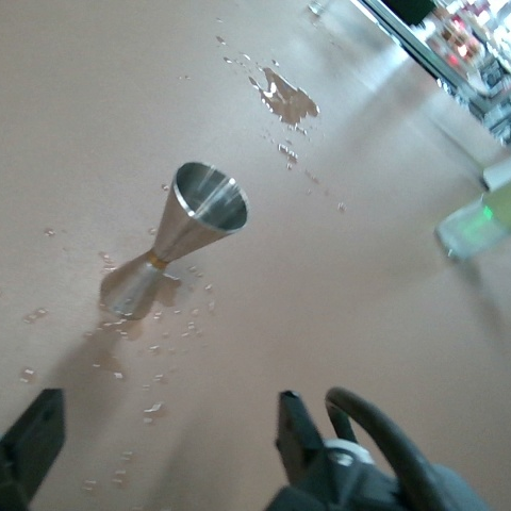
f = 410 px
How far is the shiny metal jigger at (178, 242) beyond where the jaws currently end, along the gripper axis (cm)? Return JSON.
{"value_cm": 7.8}
